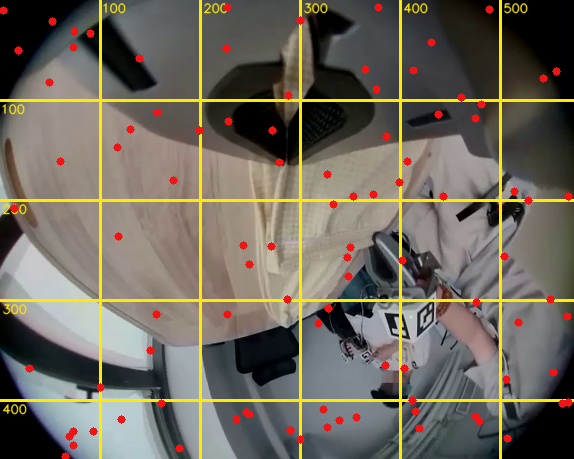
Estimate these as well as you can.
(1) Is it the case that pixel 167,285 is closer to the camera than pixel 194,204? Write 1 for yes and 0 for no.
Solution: 0
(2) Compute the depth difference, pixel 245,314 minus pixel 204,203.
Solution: About 20.1 centimetres
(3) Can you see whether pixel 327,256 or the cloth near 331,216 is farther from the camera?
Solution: Pixel 327,256
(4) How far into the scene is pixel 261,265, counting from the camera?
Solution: About 19.3 centimetres
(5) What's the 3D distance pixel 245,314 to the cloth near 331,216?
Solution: About 32.2 centimetres
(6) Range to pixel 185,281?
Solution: About 16.1 centimetres
